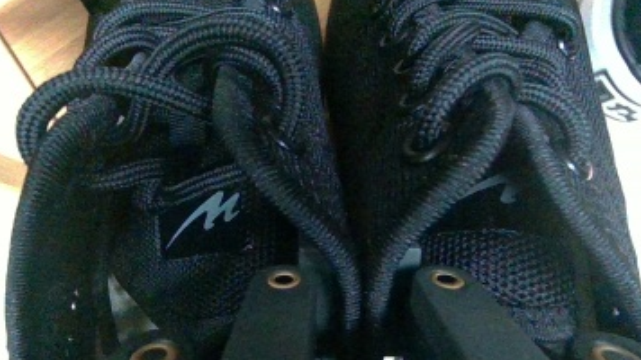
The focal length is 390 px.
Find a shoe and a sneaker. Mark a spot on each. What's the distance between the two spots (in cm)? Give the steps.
Shoe: pixel (180, 198), depth ≈ 9.1 cm
Sneaker: pixel (638, 54), depth ≈ 15.5 cm
Gap in the image plane ≈ 17.2 cm
Depth gap = 15.5 - 9.1 = 6.4 cm
Total distance = √(gap in the image plane² + depth gap²) = √(17.2² + 6.4²) = 18.4 cm
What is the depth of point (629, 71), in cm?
15.9
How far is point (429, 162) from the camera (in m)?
0.08
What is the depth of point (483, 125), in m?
0.08
